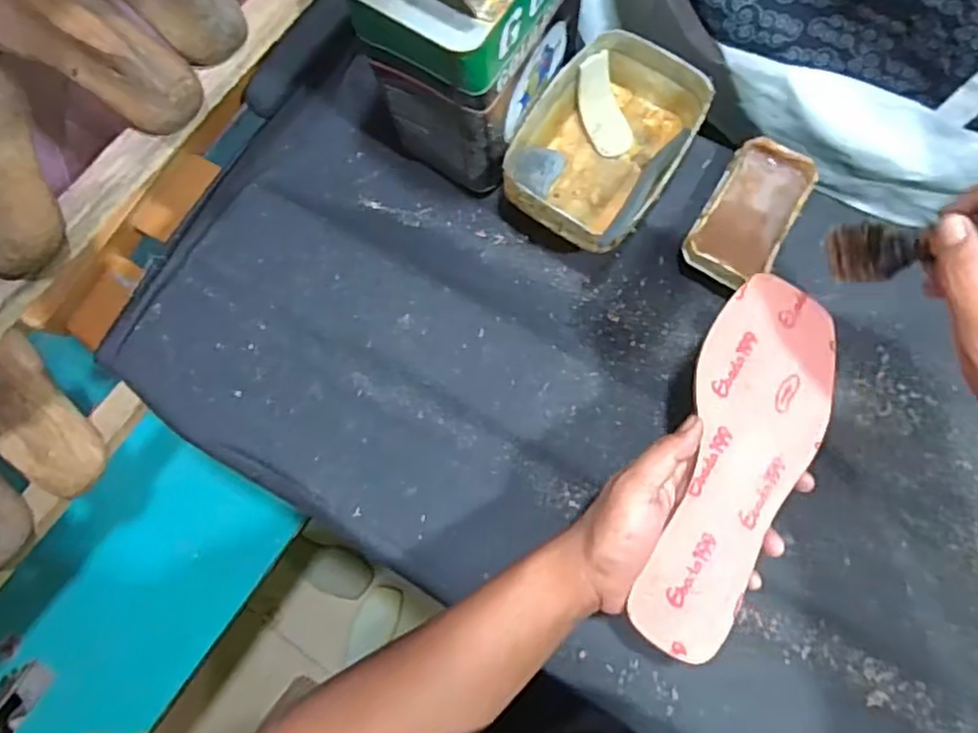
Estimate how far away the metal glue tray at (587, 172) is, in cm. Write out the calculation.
Endpoints: (661, 47), (546, 229)
Real size: about 18.8 cm
Size in the image = sqrt((661 - 546)^2 + (229 - 47)^2) = 215 px
Focal length: about 670 px
Depth = focal length * real size / size in the image = 670 * 18.8 / 215 = 58.6 cm
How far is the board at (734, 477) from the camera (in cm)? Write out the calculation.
Endpoints: (788, 282), (679, 662)
Real size: about 25.4 cm
Size in the image = sqrt((788 - 679)^2 + (662 - 282)^2) = 395 px
Depth = focal length * real size / size in the image = 670 * 25.4 / 395 = 43.1 cm
